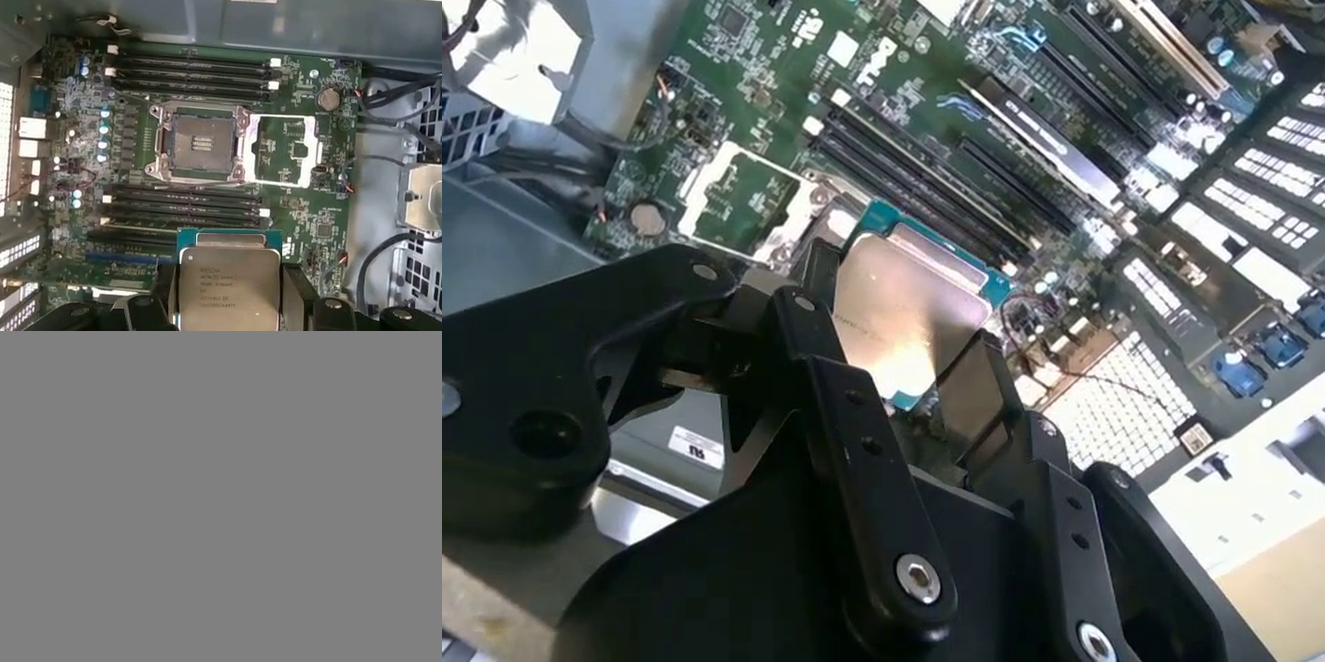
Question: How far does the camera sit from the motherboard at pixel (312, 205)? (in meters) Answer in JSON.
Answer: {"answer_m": 0.355}

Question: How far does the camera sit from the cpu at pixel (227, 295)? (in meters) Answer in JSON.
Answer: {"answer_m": 0.158}

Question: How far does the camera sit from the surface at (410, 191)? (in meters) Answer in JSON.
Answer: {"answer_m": 0.274}

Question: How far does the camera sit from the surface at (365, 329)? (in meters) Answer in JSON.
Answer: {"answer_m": 0.114}

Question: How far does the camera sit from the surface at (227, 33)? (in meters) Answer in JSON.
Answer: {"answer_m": 0.310}

